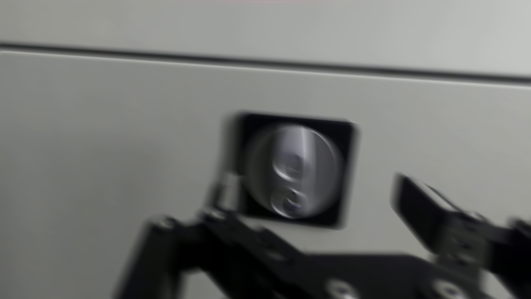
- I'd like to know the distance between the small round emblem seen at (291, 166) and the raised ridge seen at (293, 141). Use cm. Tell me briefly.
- Best guess: 1.9 cm.
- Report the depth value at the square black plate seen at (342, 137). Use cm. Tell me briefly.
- Depth: 21.8 cm.
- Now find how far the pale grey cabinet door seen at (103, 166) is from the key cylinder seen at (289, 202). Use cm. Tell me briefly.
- It's about 17.5 cm.
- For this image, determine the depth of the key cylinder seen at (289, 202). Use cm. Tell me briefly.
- Maybe 22.3 cm.
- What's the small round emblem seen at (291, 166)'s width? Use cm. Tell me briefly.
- Looks like 1.9 cm.
